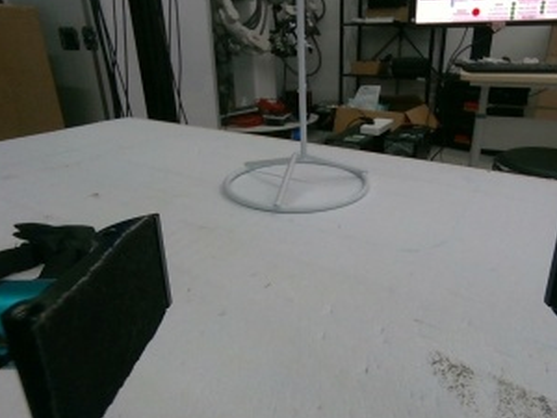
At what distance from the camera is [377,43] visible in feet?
11.013

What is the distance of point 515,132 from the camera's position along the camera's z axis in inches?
68.04

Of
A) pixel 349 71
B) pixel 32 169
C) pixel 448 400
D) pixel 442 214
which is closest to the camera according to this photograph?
pixel 448 400

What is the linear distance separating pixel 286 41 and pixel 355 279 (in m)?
3.178

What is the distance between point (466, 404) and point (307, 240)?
0.151 meters

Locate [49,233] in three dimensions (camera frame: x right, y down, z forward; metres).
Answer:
(-0.147, 0.016, 0.273)

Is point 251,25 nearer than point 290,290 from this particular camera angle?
No

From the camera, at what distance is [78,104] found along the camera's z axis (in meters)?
2.209

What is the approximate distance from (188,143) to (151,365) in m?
0.408

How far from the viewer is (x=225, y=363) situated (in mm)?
179

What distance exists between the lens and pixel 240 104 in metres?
3.374

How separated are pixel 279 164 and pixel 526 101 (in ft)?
7.766

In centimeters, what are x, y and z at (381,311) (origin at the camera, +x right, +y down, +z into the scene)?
(5.3, 5.2, 20.1)

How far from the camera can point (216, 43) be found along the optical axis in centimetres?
305.3

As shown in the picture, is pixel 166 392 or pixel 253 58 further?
pixel 253 58

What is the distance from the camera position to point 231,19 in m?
2.847

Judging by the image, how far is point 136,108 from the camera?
1642mm

